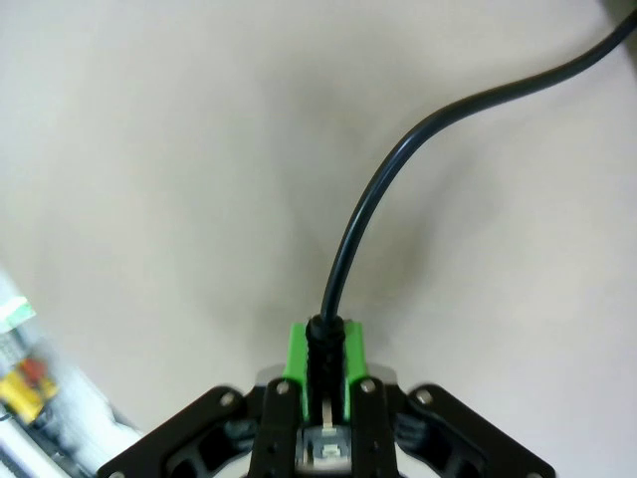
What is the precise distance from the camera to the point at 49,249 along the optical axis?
7.21 inches

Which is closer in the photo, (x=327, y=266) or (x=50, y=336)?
(x=327, y=266)

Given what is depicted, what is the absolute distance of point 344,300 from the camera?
174 mm

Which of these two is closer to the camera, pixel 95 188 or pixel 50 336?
pixel 95 188

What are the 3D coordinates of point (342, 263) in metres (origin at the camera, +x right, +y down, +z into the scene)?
(0.008, 0.005, 0.121)

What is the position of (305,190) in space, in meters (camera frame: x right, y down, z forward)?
(-0.006, -0.025, 0.156)

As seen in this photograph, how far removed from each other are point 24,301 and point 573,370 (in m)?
0.382

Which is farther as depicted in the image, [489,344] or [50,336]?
[50,336]

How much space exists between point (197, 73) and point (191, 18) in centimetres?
2.7

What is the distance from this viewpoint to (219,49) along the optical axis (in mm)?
137

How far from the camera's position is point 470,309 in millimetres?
169

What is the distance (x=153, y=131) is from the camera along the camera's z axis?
153mm

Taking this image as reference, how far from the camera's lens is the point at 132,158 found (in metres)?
0.158

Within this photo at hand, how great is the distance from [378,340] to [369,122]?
0.350ft

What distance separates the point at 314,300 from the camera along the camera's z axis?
0.577 feet

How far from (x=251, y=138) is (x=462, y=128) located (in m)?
0.091

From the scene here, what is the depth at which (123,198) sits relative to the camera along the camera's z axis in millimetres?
166

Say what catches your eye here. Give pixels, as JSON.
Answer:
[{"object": "cable", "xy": [362, 218]}]
